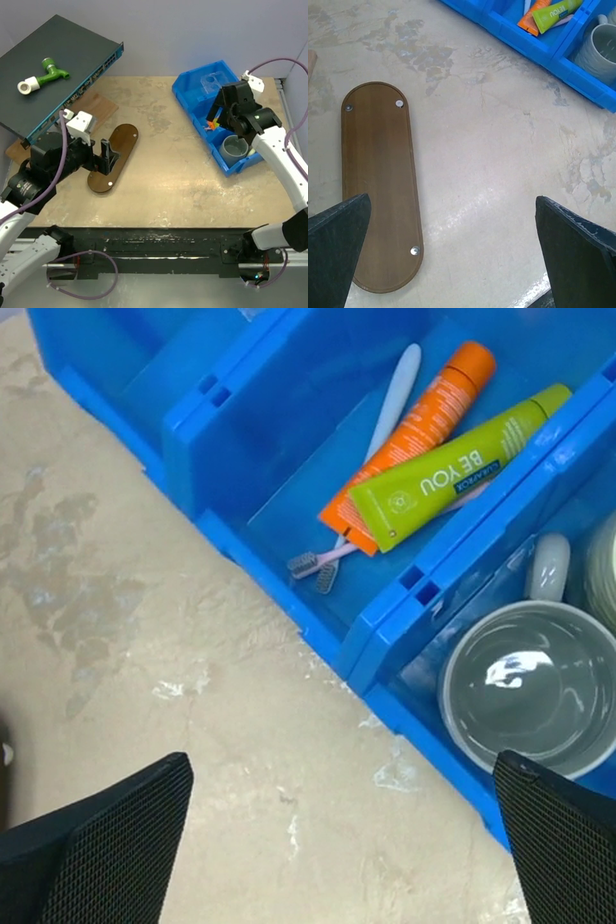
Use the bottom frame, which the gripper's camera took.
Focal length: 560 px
Input: What's the distance from my viewpoint to the bin near (x=382, y=635)?
Output: 266 millimeters
Input: What's the distance from my viewpoint to the tubes near (x=458, y=463)?
Output: 341 millimeters
Input: How far do I need to slide sideways to line up with the bin near (x=382, y=635)?
Output: 18 millimeters to the right
Input: how far left or right do the fingers have to go to be in line with the tubes near (x=458, y=463)
Output: 71 millimeters to the right
